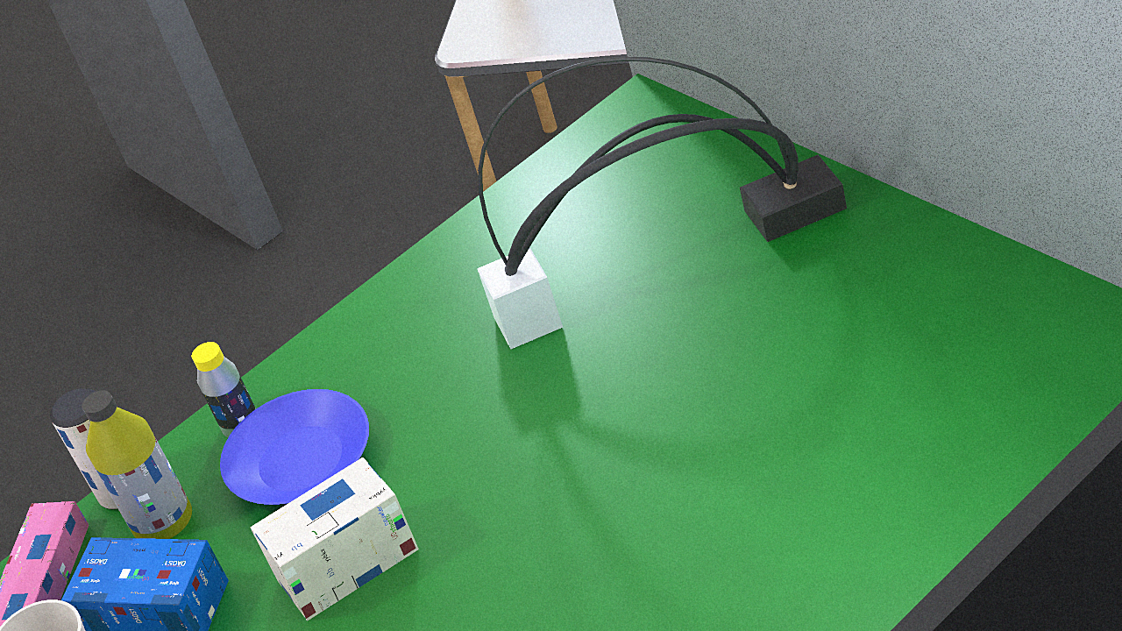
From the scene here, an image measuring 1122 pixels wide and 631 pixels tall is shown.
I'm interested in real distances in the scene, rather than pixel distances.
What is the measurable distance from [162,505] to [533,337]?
421 millimetres

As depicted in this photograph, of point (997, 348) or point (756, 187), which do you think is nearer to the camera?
point (997, 348)

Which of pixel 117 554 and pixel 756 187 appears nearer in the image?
pixel 117 554

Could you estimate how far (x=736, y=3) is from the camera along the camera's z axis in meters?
2.15

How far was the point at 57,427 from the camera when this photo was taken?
1971 millimetres

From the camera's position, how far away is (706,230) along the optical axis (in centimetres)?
215.9

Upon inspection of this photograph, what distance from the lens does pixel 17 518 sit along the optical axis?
3456mm

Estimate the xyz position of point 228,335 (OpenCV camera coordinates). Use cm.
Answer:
(-62.1, 3.7, 368.8)

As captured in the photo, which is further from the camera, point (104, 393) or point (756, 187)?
point (756, 187)

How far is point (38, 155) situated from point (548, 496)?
104.64 inches

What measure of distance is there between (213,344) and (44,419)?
1.71m

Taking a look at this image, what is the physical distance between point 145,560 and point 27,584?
13.8 cm

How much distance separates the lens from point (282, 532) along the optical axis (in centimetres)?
185.6

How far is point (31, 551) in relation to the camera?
77.85 inches

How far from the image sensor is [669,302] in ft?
6.85

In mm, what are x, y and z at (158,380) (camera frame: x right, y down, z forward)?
(-742, 120, 3639)

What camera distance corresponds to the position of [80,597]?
74.06 inches

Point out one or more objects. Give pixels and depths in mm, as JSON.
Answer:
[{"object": "box", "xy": [146, 584], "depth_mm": 1873}]
